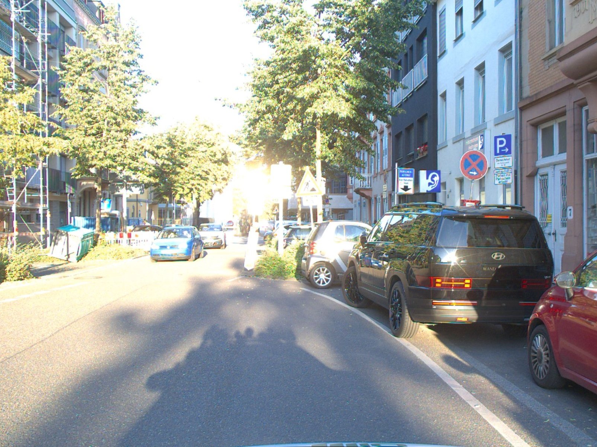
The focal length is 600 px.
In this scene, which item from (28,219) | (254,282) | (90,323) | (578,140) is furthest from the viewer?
(28,219)

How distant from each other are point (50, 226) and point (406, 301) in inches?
1078

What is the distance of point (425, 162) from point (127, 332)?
19437mm

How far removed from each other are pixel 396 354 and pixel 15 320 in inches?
238

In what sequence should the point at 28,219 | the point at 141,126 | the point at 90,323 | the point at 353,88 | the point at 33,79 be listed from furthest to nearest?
1. the point at 28,219
2. the point at 33,79
3. the point at 141,126
4. the point at 353,88
5. the point at 90,323

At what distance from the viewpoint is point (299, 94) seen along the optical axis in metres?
18.7

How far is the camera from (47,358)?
6.86 m

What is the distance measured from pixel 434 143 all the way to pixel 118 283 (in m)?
14.2

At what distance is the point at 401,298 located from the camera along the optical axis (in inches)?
311

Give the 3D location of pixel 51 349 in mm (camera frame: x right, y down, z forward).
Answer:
(-2932, 1428, 7323)

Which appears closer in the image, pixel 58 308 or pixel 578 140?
pixel 58 308

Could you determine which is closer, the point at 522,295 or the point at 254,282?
the point at 522,295

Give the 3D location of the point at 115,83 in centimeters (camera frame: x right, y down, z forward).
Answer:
(-831, -609, 2780)

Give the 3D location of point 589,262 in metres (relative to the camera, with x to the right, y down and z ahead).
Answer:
(2.52, 0.32, 5.10)

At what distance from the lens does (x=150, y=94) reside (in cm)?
2848

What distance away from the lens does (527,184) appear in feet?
51.6

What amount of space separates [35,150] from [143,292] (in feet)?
21.3

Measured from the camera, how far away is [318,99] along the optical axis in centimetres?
1932

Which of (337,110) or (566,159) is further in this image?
(337,110)

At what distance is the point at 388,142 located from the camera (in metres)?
35.0

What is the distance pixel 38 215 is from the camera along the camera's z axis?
35696 mm

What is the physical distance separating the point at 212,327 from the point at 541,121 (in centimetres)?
1057

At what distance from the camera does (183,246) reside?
81.7 feet
